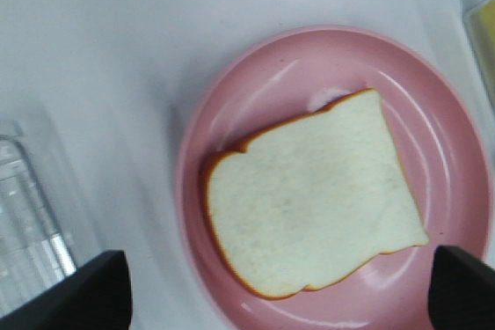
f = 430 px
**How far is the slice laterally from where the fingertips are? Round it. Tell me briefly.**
2 centimeters to the right, approximately.

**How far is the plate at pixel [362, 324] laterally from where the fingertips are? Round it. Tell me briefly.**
6 centimeters to the right, approximately.

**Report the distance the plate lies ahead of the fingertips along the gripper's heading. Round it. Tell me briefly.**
13 centimeters along the approach axis.

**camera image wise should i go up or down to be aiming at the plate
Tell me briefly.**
Head down to aim at the plate.

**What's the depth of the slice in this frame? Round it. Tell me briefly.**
Looks like 26 centimeters.

